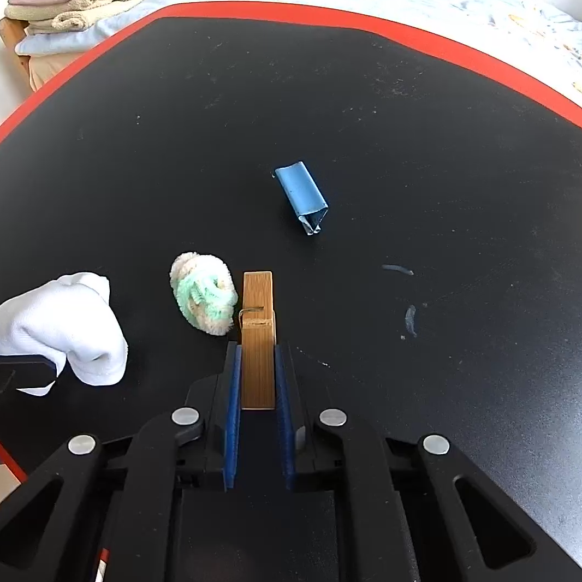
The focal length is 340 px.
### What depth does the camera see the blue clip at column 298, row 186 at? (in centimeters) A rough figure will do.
roughly 15 centimeters

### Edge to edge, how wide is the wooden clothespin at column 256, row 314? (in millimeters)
roughly 13 millimeters

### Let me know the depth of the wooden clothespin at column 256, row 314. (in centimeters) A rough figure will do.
roughly 13 centimeters

